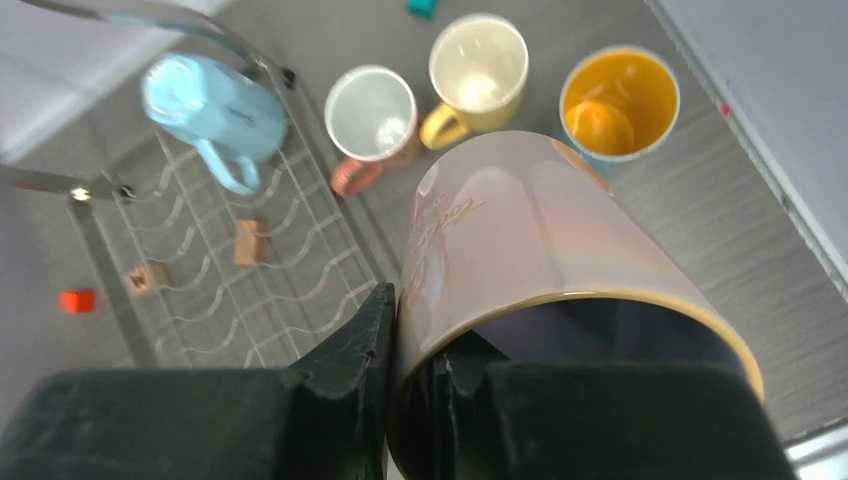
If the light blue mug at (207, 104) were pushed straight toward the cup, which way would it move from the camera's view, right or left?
right

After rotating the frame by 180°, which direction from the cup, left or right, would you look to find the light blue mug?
right

